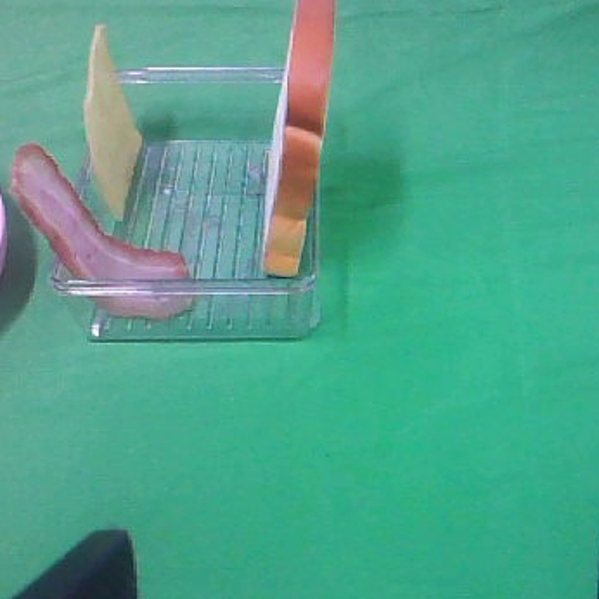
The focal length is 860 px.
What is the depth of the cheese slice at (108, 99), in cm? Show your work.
True size ≈ 10.3 cm
Edge pixels: (96, 27), (126, 208)
Size in pixels = √((126 - 96)² + (208 - 27)²) = 183 px
Depth = focal length · true size / size in pixels = 860 · 10.3 / 183 = 48.4 cm
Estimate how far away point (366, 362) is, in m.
0.456
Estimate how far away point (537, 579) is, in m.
0.378
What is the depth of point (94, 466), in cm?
41.4
